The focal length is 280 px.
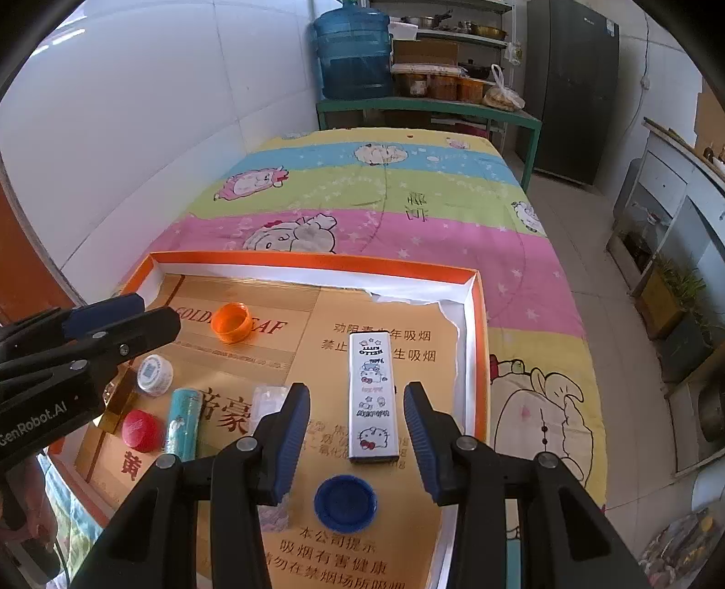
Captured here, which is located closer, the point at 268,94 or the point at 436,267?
the point at 436,267

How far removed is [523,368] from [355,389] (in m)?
0.112

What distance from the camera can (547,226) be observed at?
1164 mm

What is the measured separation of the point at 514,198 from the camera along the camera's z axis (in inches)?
12.24

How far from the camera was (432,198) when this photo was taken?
30.4cm

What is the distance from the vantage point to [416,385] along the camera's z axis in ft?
0.368

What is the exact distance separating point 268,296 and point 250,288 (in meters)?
0.021

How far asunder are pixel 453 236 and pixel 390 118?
162.1 centimetres

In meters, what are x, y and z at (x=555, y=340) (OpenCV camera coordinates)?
(0.145, 0.031, 0.172)

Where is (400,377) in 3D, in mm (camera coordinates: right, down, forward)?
(23, 49, 160)

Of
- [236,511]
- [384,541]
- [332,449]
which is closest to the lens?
[236,511]

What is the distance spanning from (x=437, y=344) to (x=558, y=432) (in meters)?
0.101

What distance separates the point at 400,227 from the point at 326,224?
7.4 cm

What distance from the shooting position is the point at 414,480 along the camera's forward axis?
119mm

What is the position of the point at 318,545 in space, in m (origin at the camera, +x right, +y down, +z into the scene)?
(-0.022, 0.125, 0.098)

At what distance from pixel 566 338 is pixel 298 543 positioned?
0.225 m

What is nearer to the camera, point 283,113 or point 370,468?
point 370,468

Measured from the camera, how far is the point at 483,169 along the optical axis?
1.220 feet

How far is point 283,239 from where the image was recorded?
0.858ft

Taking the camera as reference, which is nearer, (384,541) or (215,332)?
(384,541)

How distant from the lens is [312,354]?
17.4 centimetres

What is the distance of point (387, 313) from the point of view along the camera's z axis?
0.192 meters

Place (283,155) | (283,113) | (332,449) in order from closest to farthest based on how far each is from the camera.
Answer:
(332,449) → (283,155) → (283,113)
